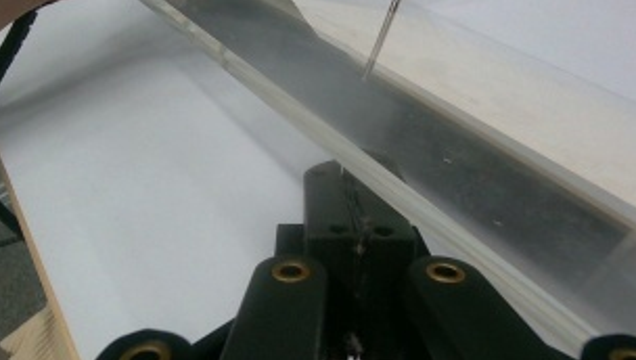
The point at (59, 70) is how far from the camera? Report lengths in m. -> Around 0.355 m.
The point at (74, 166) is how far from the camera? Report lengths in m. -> Around 0.280 m.
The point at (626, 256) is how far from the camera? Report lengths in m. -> Around 0.199 m.
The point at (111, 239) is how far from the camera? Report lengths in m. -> Around 0.240 m.
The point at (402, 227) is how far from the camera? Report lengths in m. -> Around 0.085 m.
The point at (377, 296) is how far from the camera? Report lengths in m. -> Around 0.081 m.
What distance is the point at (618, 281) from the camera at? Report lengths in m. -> Around 0.190 m.
